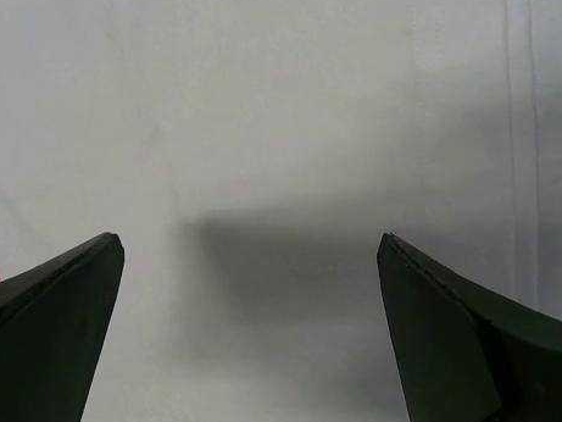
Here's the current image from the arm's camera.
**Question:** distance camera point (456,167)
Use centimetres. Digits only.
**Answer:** 15.3

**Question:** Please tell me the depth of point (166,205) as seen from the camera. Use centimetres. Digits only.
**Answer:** 18.7

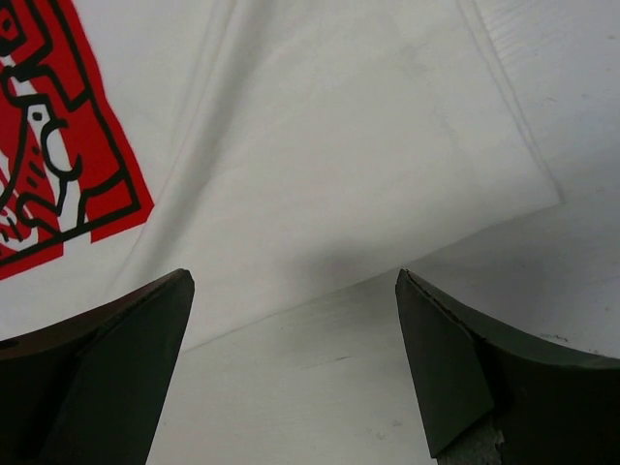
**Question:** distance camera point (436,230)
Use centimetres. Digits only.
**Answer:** 19.5

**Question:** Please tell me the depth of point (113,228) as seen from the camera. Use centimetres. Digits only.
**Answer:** 27.0

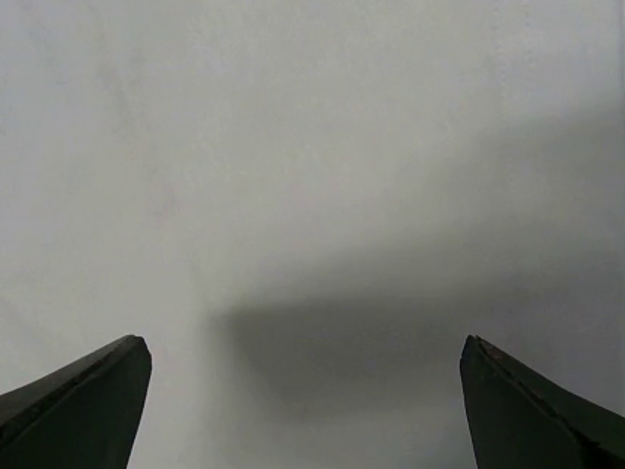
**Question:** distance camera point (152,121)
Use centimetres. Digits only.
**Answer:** 17.0

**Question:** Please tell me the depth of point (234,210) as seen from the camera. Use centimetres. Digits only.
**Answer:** 16.8

